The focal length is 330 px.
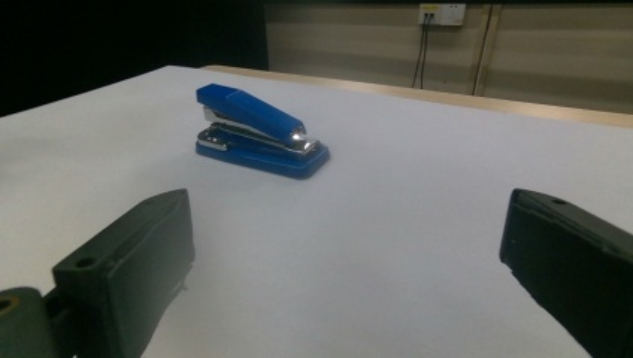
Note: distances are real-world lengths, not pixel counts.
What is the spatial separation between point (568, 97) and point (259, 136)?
1.39 meters

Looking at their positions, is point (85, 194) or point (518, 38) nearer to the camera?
point (85, 194)

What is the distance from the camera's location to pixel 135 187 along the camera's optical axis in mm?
279

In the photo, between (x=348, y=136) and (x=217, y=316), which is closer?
(x=217, y=316)

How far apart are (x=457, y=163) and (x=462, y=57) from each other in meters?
1.24

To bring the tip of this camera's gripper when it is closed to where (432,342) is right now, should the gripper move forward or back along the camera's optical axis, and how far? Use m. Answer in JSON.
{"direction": "forward", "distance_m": 0.040}

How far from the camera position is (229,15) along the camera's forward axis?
1147mm

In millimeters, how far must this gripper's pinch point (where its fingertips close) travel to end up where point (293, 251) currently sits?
103

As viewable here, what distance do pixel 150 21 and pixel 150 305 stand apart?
1.07m

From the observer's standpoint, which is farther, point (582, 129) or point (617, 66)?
point (617, 66)

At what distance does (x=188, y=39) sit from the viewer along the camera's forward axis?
103.5 centimetres

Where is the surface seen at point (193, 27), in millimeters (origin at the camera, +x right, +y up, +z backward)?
(-394, 491, -1040)

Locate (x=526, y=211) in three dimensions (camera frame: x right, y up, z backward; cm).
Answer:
(5.2, -0.8, -8.0)

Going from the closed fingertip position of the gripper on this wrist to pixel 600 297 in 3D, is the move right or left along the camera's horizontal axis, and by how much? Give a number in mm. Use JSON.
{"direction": "right", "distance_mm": 47}

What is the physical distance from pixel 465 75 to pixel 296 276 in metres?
1.41

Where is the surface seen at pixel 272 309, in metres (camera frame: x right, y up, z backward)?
(-0.023, -0.069, -0.172)

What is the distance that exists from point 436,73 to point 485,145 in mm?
1224

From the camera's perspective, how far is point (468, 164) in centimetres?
27.6

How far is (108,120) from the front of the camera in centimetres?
41.3

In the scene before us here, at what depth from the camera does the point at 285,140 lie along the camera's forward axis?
278 millimetres

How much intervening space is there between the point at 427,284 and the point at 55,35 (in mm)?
964

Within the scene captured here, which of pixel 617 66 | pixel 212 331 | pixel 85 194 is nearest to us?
pixel 212 331

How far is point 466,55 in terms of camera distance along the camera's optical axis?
51.54 inches

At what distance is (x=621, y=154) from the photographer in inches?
10.78

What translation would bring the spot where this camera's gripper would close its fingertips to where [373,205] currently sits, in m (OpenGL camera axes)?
(0.034, -0.011, -0.127)

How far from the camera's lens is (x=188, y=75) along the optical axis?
22.09 inches

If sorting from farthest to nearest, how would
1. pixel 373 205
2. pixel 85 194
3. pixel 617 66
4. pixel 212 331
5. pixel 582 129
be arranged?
pixel 617 66 → pixel 582 129 → pixel 85 194 → pixel 373 205 → pixel 212 331
